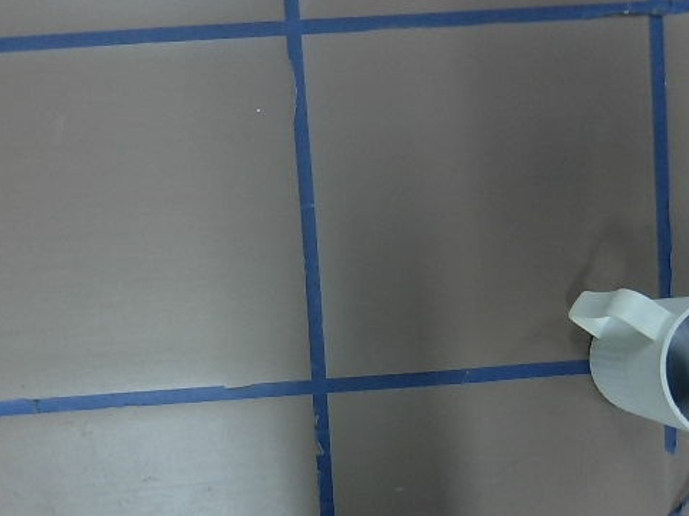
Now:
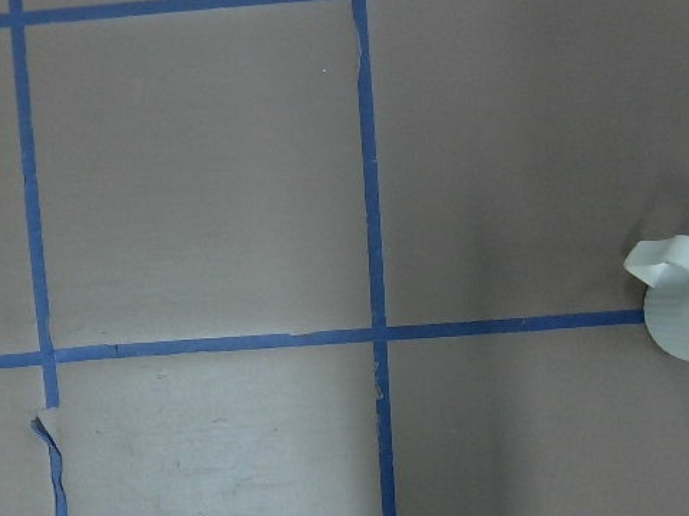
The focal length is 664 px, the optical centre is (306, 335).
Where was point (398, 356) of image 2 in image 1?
[339, 409]
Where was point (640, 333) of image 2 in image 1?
[587, 384]
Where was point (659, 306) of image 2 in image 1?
[605, 358]
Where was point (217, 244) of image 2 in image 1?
[146, 292]
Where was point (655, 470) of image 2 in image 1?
out of view
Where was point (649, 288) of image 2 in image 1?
[594, 339]
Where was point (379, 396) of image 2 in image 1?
[320, 451]
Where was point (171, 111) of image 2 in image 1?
[96, 151]
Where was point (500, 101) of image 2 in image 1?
[441, 145]
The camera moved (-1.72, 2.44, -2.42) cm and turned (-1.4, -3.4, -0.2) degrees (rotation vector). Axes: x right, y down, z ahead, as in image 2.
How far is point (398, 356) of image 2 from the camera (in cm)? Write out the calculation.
Match in image 1: (339, 409)
Lens distortion: small
With the camera's turn undone = (339, 409) rotated by (1.4, 3.4, 0.2) degrees = (378, 393)
Parallax in y = 393 - 356 = 37 px
Pixels from centre = 393 - 335 = 58 px
Depth = (focal length × move down - pixels from centre × move ahead) / parallax = (664 × 2.44 - 58 × (-2.42)) / 37 = (1620.16 - (-140.36)) / 37 = 1760.52 / 37 = 47.6 cm
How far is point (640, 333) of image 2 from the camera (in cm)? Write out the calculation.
Match in image 1: (587, 384)
Lens distortion: small
With the camera's turn undone = (587, 384) rotated by (1.4, 3.4, 0.2) degrees = (634, 370)
Parallax in y = 370 - 333 = 37 px
Pixels from centre = 370 - 335 = 35 px
Depth = (focal length × move down - pixels from centre × move ahead) / parallax = (664 × 2.44 - 35 × (-2.42)) / 37 = (1620.16 - (-84.7)) / 37 = 1704.86 / 37 = 46.1 cm
